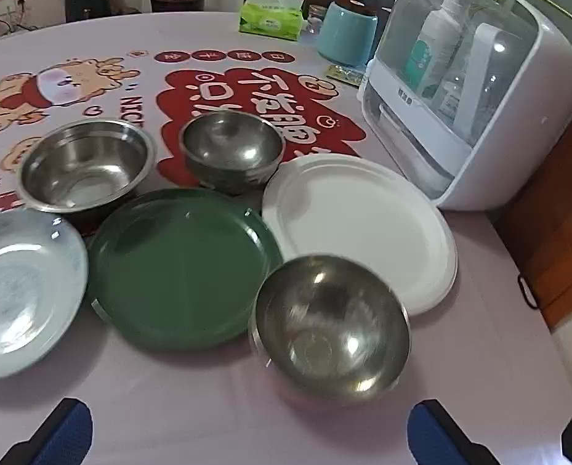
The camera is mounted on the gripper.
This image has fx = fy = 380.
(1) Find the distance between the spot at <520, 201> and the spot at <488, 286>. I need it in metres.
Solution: 0.161 m
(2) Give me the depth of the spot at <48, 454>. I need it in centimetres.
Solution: 6.8 cm
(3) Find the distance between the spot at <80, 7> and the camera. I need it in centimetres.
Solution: 140.6 cm
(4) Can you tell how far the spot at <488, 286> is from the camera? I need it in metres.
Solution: 0.420 m
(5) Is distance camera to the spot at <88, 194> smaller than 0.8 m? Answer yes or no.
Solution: yes
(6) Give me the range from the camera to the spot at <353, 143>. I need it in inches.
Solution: 21.3 in
